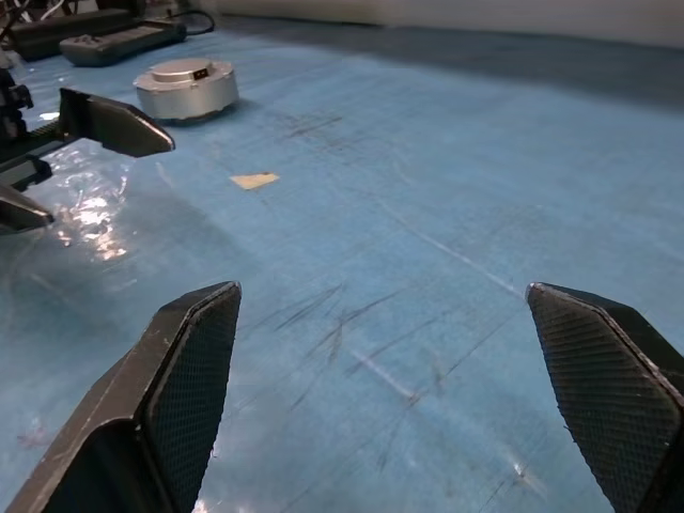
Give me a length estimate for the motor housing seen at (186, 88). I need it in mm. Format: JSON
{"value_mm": 88}
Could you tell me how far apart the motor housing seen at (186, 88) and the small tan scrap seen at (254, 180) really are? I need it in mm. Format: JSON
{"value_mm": 145}
